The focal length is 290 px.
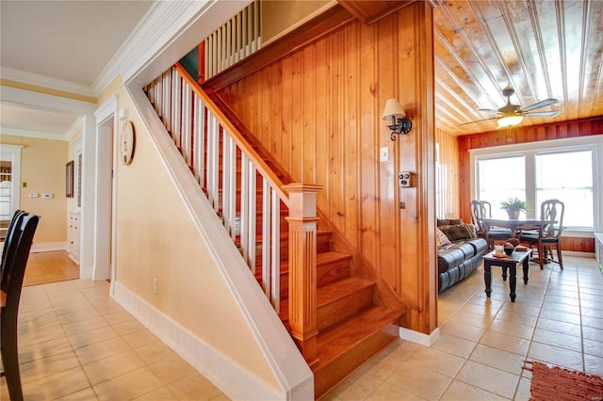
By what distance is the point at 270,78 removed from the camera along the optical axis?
3.47m

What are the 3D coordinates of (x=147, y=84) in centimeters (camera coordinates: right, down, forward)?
(-161, -121, 306)

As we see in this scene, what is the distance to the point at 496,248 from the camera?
347 cm

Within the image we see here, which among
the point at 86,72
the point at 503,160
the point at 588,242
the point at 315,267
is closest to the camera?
the point at 315,267

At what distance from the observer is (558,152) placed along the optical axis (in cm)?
621

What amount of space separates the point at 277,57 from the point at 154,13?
1341 millimetres

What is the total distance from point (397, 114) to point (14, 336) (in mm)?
2635

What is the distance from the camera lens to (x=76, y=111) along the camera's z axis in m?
3.98

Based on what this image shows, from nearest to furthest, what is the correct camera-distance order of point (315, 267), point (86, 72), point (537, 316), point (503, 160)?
1. point (315, 267)
2. point (537, 316)
3. point (86, 72)
4. point (503, 160)

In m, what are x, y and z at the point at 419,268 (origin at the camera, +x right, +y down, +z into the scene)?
(0.89, 0.51, 2.21)

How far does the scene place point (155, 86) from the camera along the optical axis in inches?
119

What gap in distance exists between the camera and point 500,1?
2.48m

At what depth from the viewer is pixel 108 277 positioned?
4.19 m

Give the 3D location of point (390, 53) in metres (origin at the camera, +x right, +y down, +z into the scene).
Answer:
(0.72, -1.19, 2.38)

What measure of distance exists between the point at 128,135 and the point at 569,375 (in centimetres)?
401

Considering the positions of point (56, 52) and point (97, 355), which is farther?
point (56, 52)

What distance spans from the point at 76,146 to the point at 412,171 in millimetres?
6466

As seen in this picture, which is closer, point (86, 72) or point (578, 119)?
point (86, 72)

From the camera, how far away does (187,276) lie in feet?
7.00

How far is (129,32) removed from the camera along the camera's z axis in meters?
2.72

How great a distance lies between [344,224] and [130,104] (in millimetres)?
2506

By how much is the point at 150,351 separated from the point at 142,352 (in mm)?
50

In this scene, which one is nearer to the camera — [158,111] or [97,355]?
[97,355]
